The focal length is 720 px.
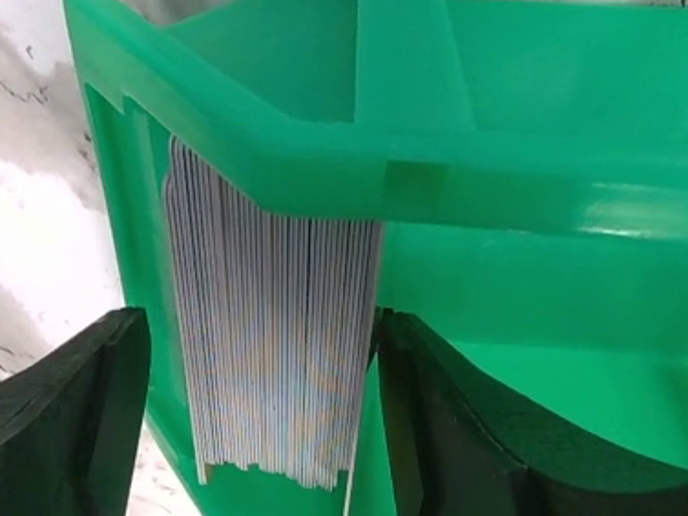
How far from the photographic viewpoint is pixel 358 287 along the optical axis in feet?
0.40

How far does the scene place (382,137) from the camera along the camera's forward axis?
85mm

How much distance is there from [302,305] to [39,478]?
0.05 meters

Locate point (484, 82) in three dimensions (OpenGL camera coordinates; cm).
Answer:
(2.2, 2.8, -11.4)

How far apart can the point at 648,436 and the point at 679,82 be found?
9.8 centimetres

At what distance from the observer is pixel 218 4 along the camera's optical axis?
0.15 metres

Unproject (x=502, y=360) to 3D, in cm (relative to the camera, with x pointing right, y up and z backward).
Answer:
(4.1, -2.7, -19.2)

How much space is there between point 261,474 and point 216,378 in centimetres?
4.0

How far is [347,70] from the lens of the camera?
10.9cm

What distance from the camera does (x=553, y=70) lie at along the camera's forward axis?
4.71 inches

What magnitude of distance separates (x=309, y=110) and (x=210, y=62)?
2.3 cm

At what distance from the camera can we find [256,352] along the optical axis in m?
0.13

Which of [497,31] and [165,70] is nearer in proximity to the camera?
[165,70]

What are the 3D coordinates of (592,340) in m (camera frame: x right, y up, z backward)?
(0.065, -0.021, -0.193)

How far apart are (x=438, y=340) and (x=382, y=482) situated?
0.203 feet

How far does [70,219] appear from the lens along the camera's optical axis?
0.18m

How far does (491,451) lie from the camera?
7.7cm

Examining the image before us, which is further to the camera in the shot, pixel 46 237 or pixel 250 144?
pixel 46 237

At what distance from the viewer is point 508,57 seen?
123 millimetres

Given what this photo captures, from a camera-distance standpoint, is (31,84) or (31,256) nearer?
(31,84)

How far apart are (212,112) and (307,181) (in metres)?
0.02

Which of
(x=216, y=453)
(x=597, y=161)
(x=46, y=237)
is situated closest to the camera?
(x=597, y=161)

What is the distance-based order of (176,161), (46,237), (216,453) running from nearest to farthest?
(176,161), (216,453), (46,237)
